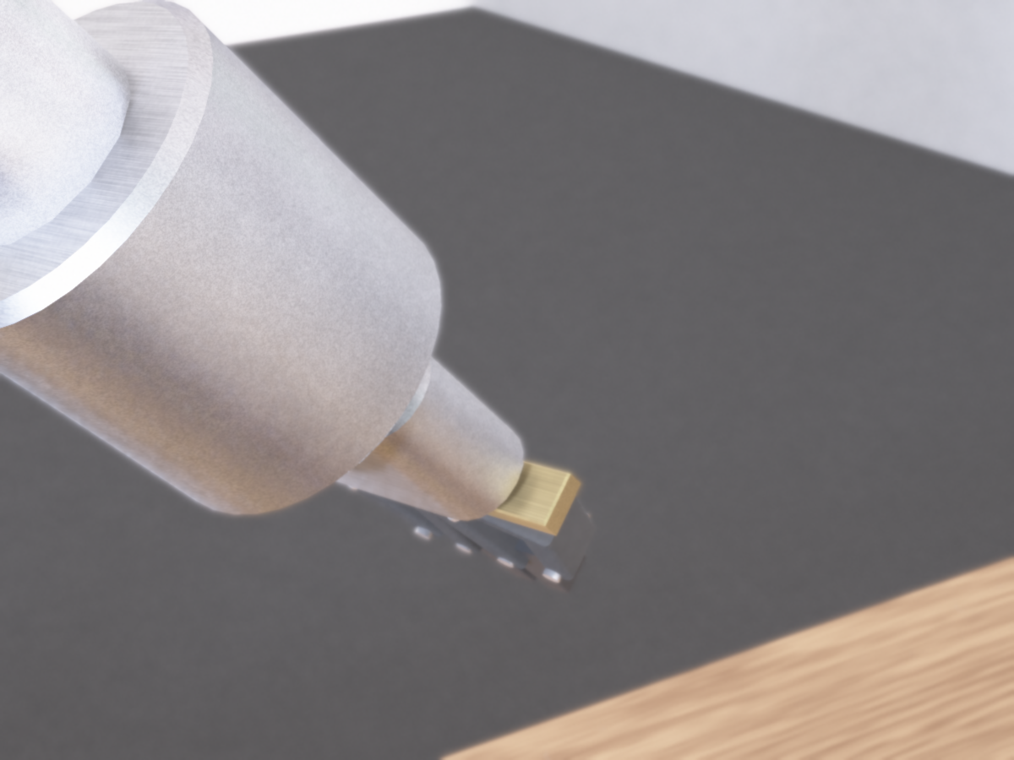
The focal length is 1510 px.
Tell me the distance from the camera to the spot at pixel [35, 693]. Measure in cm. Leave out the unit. 205.3
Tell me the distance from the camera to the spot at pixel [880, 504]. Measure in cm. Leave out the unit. 239.6
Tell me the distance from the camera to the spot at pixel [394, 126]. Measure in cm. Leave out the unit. 391.9
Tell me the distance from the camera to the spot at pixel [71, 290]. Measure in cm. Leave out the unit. 24.8
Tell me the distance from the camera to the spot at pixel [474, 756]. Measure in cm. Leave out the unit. 85.3
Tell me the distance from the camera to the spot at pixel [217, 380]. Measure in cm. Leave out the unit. 27.2
